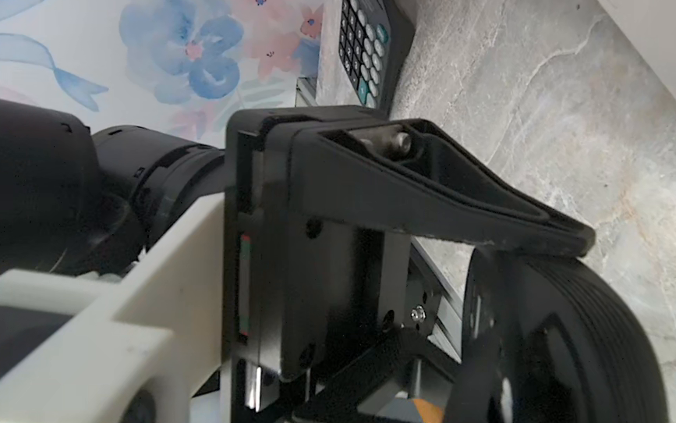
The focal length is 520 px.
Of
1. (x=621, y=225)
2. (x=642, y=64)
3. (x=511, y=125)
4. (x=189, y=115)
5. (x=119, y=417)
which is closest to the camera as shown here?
(x=119, y=417)

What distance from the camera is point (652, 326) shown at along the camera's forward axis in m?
0.249

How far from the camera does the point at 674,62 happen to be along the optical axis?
212mm

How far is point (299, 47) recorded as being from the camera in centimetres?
70.7

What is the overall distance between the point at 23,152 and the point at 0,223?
0.021 metres

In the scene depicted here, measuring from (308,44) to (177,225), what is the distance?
0.594 meters

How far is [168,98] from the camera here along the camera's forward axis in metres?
0.693

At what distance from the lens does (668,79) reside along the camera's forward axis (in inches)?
8.46

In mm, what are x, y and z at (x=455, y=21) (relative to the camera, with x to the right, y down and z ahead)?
(89, -135, 382)

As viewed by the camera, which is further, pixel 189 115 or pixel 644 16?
pixel 189 115

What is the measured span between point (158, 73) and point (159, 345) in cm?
61.4

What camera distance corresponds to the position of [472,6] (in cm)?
35.9

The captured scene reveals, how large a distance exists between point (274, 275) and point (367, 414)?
1.92 inches

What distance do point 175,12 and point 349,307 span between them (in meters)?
0.550

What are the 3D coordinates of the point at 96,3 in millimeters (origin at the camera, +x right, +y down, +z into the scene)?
(-247, -209, 616)

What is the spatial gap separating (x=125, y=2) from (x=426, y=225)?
589mm

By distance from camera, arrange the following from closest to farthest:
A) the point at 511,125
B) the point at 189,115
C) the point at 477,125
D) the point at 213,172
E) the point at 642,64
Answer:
the point at 213,172 → the point at 642,64 → the point at 511,125 → the point at 477,125 → the point at 189,115

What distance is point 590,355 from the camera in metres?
0.091

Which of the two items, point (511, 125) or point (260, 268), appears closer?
point (260, 268)

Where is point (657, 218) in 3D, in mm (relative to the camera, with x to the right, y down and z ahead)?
(161, 4, 238)

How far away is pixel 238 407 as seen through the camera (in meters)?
0.181

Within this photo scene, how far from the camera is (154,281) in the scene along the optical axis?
0.436 ft

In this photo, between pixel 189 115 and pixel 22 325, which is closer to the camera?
pixel 22 325
